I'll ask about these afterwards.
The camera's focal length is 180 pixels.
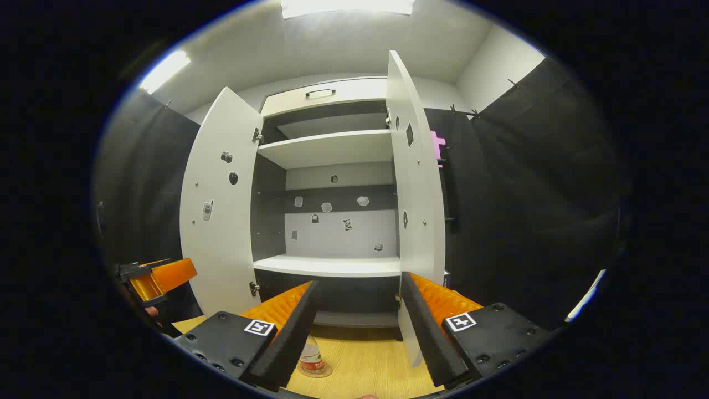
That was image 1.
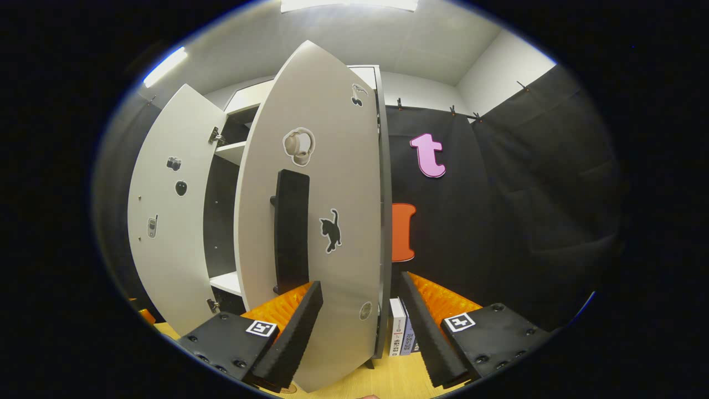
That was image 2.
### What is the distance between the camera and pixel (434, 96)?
46.7 inches.

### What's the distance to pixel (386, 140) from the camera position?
14.9 inches.

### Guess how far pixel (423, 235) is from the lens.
32.3 inches.

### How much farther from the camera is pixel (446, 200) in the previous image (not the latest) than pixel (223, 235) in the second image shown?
18.1 inches.

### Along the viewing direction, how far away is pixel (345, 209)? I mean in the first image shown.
31.6 inches.

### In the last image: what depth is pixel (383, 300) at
13.1 inches.

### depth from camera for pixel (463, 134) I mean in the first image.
38.8 inches.

